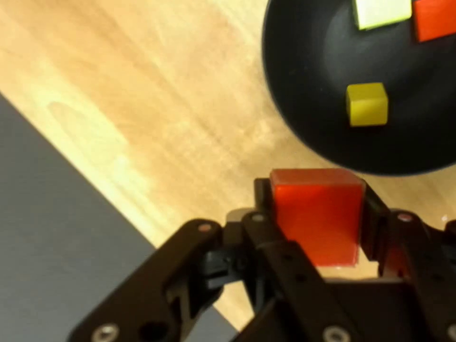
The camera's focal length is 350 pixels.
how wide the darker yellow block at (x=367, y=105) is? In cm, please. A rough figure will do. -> Close to 3 cm.
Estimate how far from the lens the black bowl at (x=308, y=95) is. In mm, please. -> About 274 mm.
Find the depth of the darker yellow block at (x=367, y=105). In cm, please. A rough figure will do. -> Maybe 27 cm.
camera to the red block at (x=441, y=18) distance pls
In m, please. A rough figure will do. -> Depth: 0.24 m.
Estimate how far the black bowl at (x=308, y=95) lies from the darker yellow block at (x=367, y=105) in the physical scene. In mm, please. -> Around 46 mm.
